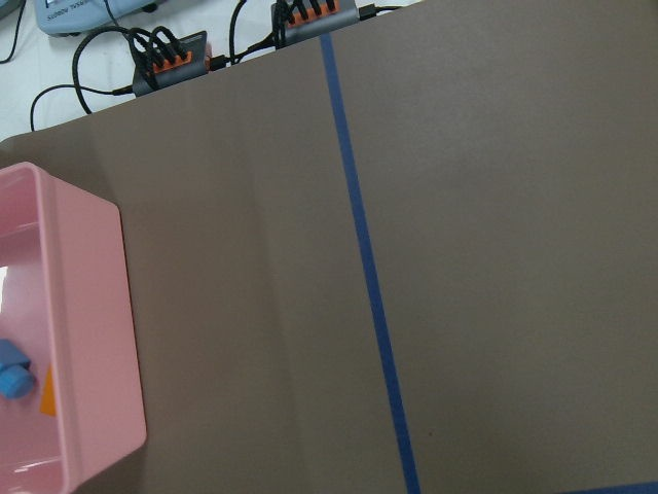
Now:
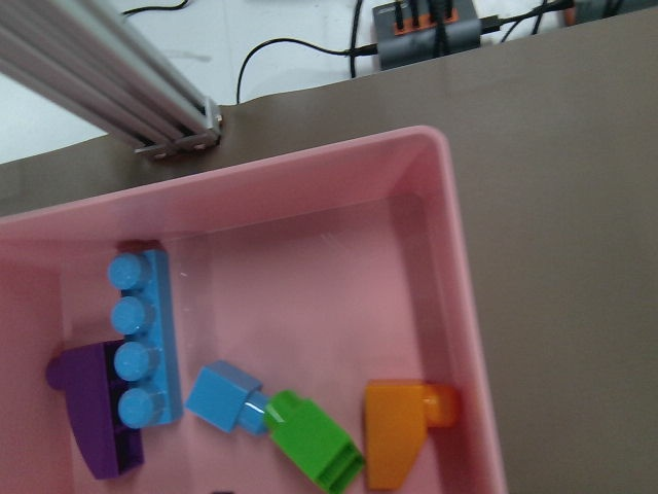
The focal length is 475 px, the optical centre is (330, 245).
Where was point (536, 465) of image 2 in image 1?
[182, 412]
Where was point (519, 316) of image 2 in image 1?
[176, 298]
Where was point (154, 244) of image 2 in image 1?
out of view
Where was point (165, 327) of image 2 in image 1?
out of view
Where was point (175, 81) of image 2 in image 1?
out of view
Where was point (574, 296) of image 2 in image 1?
[213, 281]
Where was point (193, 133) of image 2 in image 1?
out of view
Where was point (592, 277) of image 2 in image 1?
[226, 265]
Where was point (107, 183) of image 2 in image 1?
out of view
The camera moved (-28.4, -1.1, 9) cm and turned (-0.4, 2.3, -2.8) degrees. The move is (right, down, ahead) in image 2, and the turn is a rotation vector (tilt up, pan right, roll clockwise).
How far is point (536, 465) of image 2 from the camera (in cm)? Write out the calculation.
In image 1: (182, 412)
Lens distortion: small
With the camera's turn undone = (182, 412) rotated by (0.4, -2.3, 2.8) degrees = (153, 403)
Disparity in x = 153 - 536 = -383 px
Pixels from centre = 153 - 330 = -177 px
Depth = (focal length * move right - pixels from centre * move ahead) / disparity = (475 * (-28.4) - (-177) * 9) / (-383) = (-13490 - (-1593)) / (-383) = -11897 / (-383) = 31.1 cm
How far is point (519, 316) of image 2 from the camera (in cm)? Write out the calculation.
In image 1: (176, 298)
Lens distortion: small
With the camera's turn undone = (176, 298) rotated by (0.4, -2.3, 2.8) degrees = (152, 287)
Disparity in x = 152 - 519 = -367 px
Pixels from centre = 152 - 330 = -178 px
Depth = (focal length * move right - pixels from centre * move ahead) / disparity = (475 * (-28.4) - (-178) * 9) / (-367) = (-13490 - (-1602)) / (-367) = -11888 / (-367) = 32.4 cm
